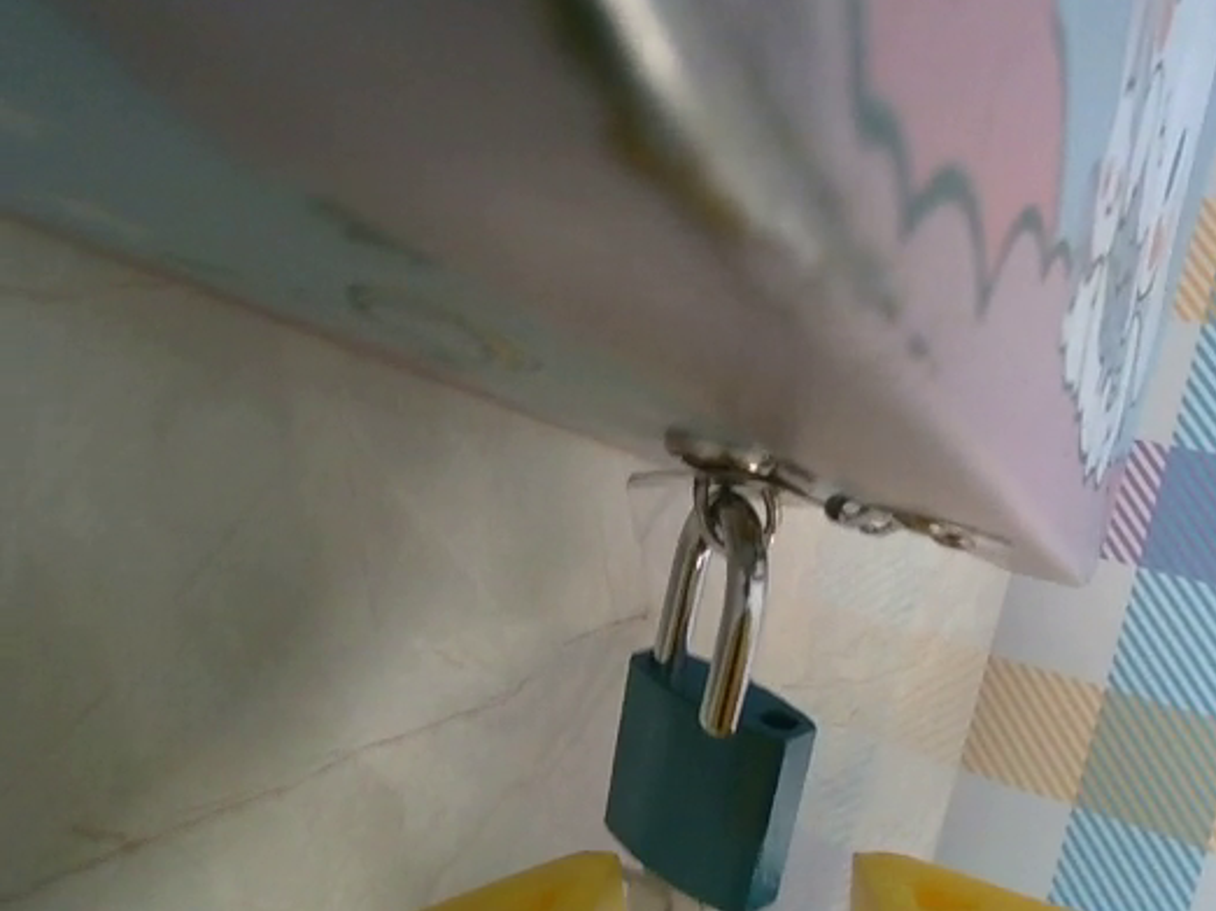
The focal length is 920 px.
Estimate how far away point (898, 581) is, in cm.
34.4
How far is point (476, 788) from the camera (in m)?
0.140
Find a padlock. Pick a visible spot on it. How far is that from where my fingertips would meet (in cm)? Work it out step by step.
Where the fingertips would meet: pixel (737, 901), depth ≈ 9.3 cm
Padlock: pixel (713, 751), depth ≈ 10.2 cm
Forward = object depth - fingertip depth = 10.2 - 9.3 = 0.9 cm
Right of the fingertips ≈ -0.3 cm
Down from the fingertips ≈ -1.3 cm
Distance = √(forward² + right² + down²) = √(0.9² + (-0.3)² + (-1.3)²) = 1.6 cm
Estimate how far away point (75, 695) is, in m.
0.082
